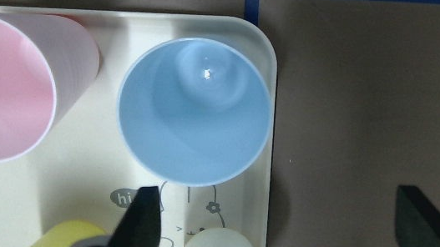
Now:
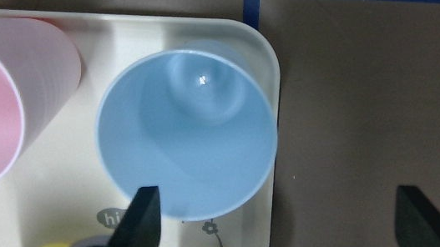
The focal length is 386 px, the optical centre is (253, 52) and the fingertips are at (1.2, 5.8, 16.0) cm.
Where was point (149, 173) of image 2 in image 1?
[161, 149]
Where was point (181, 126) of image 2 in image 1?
[189, 110]
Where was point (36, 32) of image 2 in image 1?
[61, 26]
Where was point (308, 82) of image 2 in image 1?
[303, 73]
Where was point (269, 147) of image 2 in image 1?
[265, 125]
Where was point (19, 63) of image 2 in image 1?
[48, 51]
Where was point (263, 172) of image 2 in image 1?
[260, 145]
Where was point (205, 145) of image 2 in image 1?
[210, 127]
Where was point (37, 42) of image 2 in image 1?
[64, 35]
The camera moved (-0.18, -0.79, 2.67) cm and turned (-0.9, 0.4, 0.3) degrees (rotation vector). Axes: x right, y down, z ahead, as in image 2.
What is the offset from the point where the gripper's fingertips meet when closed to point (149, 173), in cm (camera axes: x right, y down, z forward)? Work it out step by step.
Match in image 1: (161, 149)
Lens distortion: small
Corrected for the turn = (161, 149) rotated by (0.9, -0.4, -0.3) degrees = (159, 143)
Disparity in y = 143 - 173 = -30 px
Pixels from centre = 143 - 52 = 91 px
Depth = (focal length * move down - pixels from centre * move ahead) / disparity = (386 * (-0.79) - 91 * 2.67) / (-30) = (-304.94 - 242.97) / (-30) = -547.91 / (-30) = 18.3 cm
Right of the camera = (x - centre x) * depth / focal length = (149 - 253) * 18.3 / 386 = -4.9 cm
Down from the camera = (y - centre y) * depth / focal length = (173 - 52) * 18.3 / 386 = 5.7 cm
From the fingertips = (right, down, depth) - fingertips = (-4.9, 5.7, 18.3) - (1.2, 5.8, 16.0) = (-6.1, -0.1, 2.3) cm
Between the fingers? no
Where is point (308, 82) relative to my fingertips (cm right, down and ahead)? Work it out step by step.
Match in image 1: (303, 73)
Lens distortion: small
Corrected for the turn = (303, 73) rotated by (0.9, -0.4, -0.3) degrees = (300, 67)
Disparity in y = 67 - 82 = -15 px
Pixels from centre = 67 - 52 = 15 px
Depth = (focal length * move down - pixels from centre * move ahead) / disparity = (386 * (-0.79) - 15 * 2.67) / (-15) = (-304.94 - 40.05) / (-15) = -344.99 / (-15) = 23.0 cm
Right of the camera = (x - centre x) * depth / focal length = (308 - 253) * 23.0 / 386 = 3.3 cm
Down from the camera = (y - centre y) * depth / focal length = (82 - 52) * 23.0 / 386 = 1.8 cm
From the fingertips = (right, down, depth) - fingertips = (3.3, 1.8, 23.0) - (1.2, 5.8, 16.0) = (2.1, -4.0, 7.0) cm
Between the fingers? no
